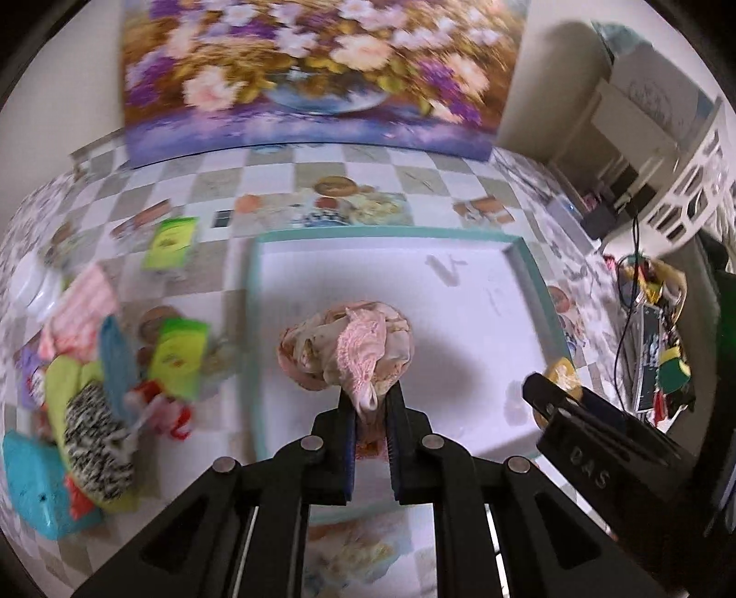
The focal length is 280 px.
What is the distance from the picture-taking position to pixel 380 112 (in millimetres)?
330

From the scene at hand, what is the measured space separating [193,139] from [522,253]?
47.6cm

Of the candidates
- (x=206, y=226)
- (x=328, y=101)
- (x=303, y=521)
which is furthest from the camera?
(x=328, y=101)

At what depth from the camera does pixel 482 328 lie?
26.8cm

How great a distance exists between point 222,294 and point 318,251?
0.101 meters

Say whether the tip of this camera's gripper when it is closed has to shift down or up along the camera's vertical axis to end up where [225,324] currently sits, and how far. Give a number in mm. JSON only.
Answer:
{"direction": "up", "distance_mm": 27}

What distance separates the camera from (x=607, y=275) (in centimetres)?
37.4

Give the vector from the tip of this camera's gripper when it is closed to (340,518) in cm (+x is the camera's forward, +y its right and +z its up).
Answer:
(4.4, -2.0, -11.9)

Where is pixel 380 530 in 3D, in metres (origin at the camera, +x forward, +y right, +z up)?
(0.179, 0.011, -0.171)

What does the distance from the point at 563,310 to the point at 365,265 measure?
0.267 metres

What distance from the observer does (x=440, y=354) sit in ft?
0.815

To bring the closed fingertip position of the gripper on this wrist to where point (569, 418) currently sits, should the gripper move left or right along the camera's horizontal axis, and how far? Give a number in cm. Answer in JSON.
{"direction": "right", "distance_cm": 8.5}

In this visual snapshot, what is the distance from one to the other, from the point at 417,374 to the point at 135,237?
35.1 cm

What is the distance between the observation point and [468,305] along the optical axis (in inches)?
10.87

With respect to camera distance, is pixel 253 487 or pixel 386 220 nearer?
pixel 253 487

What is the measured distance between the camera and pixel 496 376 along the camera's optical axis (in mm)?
249

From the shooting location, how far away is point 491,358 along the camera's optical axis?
256mm

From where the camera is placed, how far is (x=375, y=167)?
0.345 metres

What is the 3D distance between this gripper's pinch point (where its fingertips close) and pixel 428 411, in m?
0.118

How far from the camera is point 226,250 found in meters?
0.256

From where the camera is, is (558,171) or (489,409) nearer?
(489,409)

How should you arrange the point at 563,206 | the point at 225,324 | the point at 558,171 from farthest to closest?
1. the point at 558,171
2. the point at 563,206
3. the point at 225,324

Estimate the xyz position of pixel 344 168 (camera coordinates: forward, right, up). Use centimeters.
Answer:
(33.5, -2.9, 19.4)

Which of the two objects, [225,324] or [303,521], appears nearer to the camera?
[303,521]

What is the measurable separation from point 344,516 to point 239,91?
0.488 m

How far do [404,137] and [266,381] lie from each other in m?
0.385

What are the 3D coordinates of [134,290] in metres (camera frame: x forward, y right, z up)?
(0.219, -0.242, 0.027)
